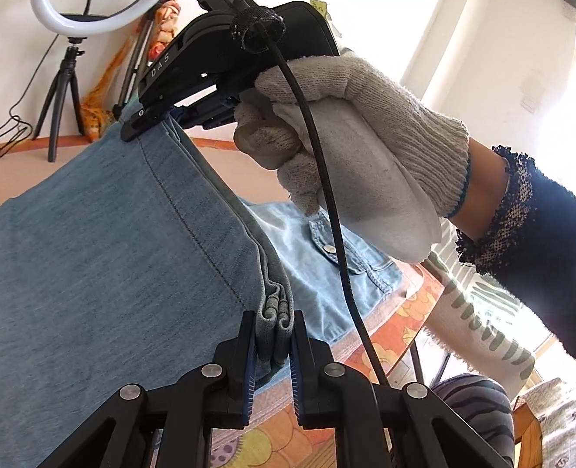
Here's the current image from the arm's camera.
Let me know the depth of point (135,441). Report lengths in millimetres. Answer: Point (135,441) sits about 43 mm away.
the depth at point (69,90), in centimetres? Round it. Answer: I'd say 34 cm.
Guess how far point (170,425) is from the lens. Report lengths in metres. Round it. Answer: Estimated at 0.05 m.
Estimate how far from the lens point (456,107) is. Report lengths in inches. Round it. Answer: I'd say 52 in.
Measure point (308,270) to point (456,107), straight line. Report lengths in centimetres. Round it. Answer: That's roughly 168 cm.
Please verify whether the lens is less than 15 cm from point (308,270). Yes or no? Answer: no
